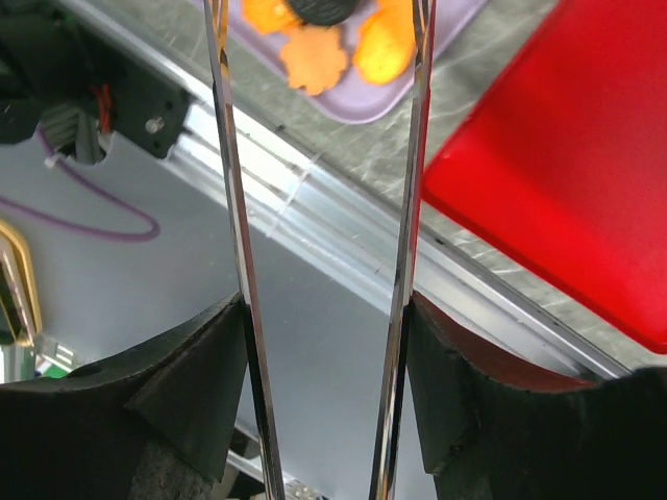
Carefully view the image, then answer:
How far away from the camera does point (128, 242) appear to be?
42.4 cm

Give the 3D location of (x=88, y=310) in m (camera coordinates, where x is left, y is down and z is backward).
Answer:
(0.327, 0.082, -0.525)

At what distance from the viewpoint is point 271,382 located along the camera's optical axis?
1.643 ft

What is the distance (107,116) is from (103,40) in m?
0.058

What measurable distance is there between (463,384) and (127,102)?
34.2 centimetres

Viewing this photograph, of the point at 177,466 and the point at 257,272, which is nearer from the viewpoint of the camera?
the point at 177,466

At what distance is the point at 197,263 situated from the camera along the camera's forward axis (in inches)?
16.28

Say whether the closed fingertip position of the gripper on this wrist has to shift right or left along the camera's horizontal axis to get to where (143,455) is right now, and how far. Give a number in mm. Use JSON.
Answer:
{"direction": "left", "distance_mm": 29}

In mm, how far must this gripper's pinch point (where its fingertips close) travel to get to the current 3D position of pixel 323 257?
220

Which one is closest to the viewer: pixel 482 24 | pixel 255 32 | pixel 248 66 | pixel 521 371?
pixel 521 371

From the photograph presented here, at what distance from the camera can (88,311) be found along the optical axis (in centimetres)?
52.6

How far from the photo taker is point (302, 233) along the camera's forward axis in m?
0.359

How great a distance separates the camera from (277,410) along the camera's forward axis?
536mm

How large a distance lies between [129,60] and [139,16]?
3.1cm

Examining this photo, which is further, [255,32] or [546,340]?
[546,340]

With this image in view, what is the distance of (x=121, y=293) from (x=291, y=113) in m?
0.324

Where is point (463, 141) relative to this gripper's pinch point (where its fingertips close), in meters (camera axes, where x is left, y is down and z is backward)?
(-0.088, -0.091, -0.128)

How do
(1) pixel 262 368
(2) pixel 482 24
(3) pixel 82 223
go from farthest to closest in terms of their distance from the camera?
(3) pixel 82 223
(2) pixel 482 24
(1) pixel 262 368

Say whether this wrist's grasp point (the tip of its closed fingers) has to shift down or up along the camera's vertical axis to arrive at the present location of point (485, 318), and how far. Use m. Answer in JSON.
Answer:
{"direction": "down", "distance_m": 0.044}

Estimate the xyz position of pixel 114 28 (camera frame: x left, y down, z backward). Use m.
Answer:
(0.167, -0.161, -0.297)

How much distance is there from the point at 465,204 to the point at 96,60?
29.7 centimetres

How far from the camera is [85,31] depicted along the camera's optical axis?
0.293 meters

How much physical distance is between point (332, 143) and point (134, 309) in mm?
342

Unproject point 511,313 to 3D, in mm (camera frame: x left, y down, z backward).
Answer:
(-145, 56, -349)

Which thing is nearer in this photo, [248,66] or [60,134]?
[248,66]

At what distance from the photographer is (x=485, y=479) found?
68 mm

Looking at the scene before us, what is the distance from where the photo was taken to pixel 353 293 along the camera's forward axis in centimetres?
38.2
